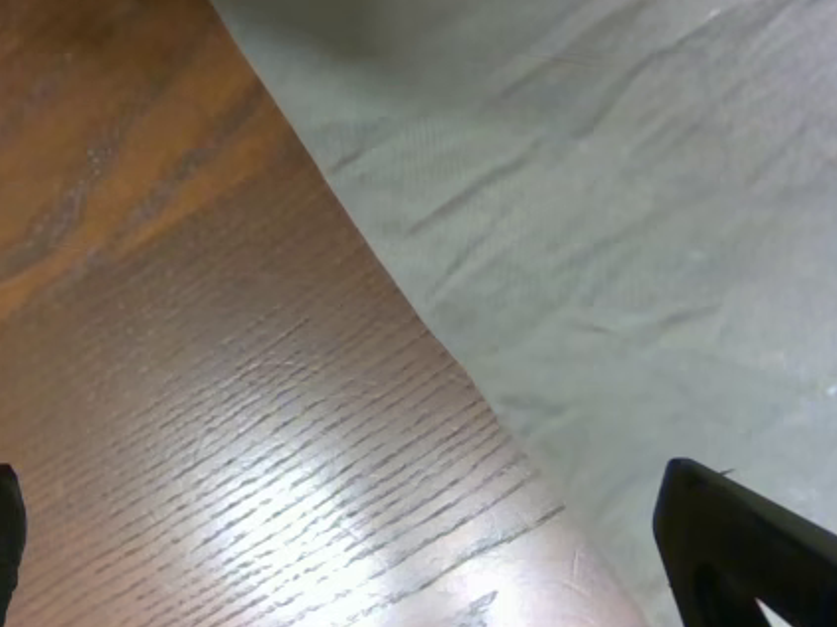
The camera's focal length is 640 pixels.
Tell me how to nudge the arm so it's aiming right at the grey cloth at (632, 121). 8.8 centimeters right and 3.5 centimeters up.
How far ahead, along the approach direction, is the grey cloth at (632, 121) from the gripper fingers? 12.3 centimeters.
